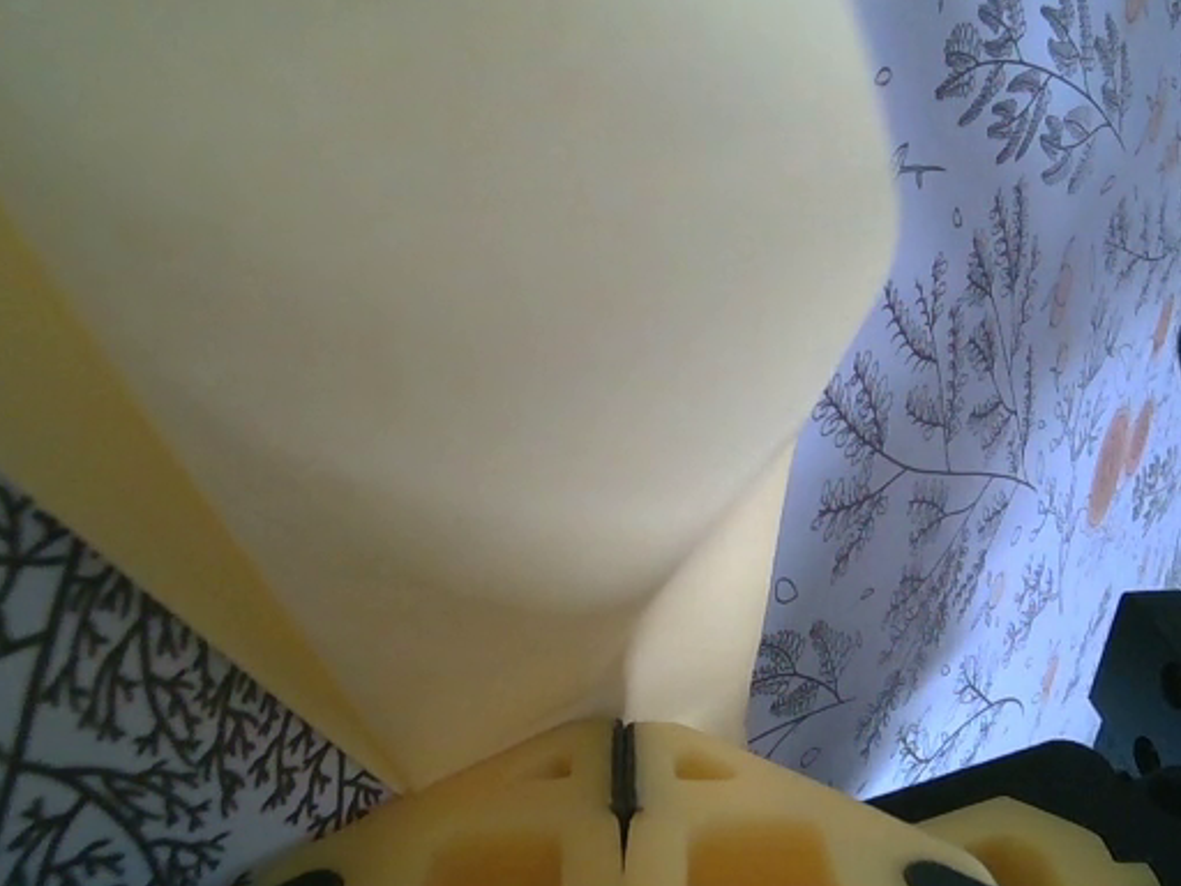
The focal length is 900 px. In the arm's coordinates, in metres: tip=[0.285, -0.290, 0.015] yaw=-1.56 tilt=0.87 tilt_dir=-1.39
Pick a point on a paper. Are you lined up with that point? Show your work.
Paper: at (388, 229)
Going straight down, the gripper lands at: (595, 753)
Gap right in the picture ≈ -0.021 m
Gap up in the picture ≈ 0.056 m
Picture right, in the arm's axes = (cos(yaw), sin(yaw)) = (cos(-1.56), sin(-1.56)) = (0.011, -1.000)
Picture up, in the arm's axes = (-sin(yaw), cos(yaw)) = (1.000, 0.011)
Move = gap right * picture right + gap up * picture up = -0.021 * (0.011, -1.000) + 0.056 * (1.000, 0.011) = (0.056, 0.022) m
Goal = tip + move = (0.285, -0.290) + (0.056, 0.022) = (0.341, -0.268) m
Distance to move = sqrt(0.056^2 + 0.022^2) = 0.060 m
Lined up (within 0.02 m)? 0.060 >= 0.02, so no
